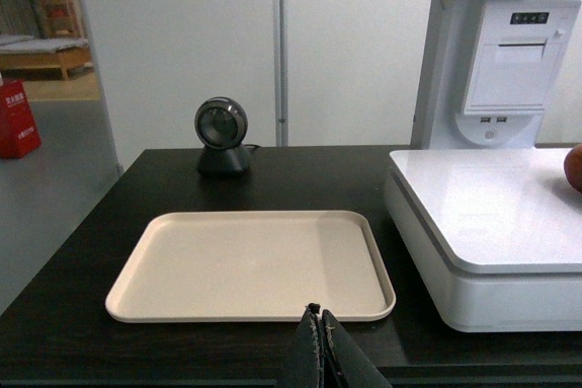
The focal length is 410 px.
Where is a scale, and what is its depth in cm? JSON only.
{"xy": [511, 280], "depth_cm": 34.7}
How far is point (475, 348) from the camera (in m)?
0.371
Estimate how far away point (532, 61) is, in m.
0.553
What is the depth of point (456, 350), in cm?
37.1
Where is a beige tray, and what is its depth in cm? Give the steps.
Pixel: (199, 266)
Endpoints: (124, 267), (383, 265)
Apparent span = √((383 − 124)² + (267 − 265)²) = 259 px
Actual span ≈ 30.2 cm
Distance = focal length × actual span / apparent span = 410 × 30.2 / 259 = 47.8 cm
